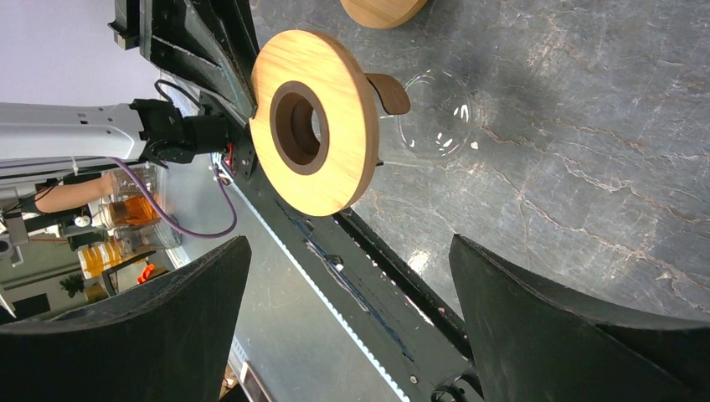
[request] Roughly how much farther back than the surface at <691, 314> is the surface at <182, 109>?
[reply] Roughly 50.9 centimeters farther from the camera.
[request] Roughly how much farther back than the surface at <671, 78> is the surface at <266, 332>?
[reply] Roughly 45.7 centimeters farther from the camera.
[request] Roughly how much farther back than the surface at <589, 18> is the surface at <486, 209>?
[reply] Roughly 7.9 centimeters farther from the camera.
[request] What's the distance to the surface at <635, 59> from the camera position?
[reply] Looks like 22.2 centimeters.
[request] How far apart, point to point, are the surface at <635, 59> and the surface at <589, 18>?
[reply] Best guess: 4.0 centimeters.
